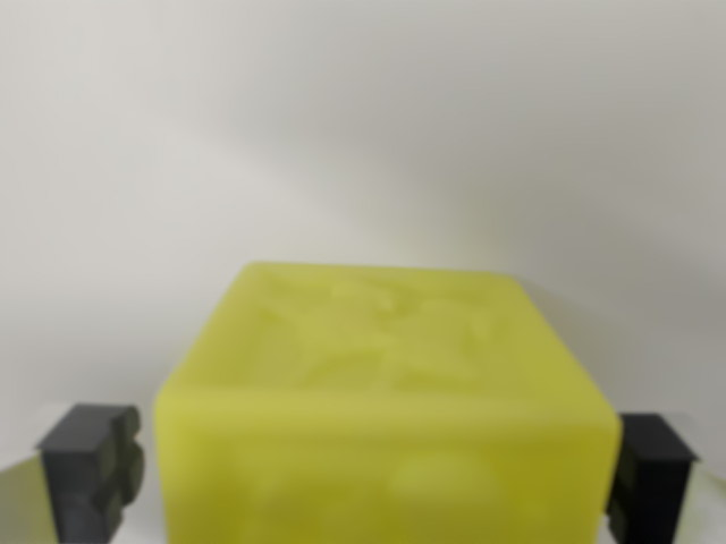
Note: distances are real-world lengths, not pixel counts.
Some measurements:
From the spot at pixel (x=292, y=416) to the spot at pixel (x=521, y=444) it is 28 mm.
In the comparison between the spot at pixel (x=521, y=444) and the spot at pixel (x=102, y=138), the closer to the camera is the spot at pixel (x=521, y=444).
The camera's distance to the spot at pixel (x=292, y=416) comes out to 69 mm.
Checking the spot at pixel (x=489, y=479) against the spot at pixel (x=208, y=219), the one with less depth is the spot at pixel (x=489, y=479).
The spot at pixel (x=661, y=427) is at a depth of 97 mm.
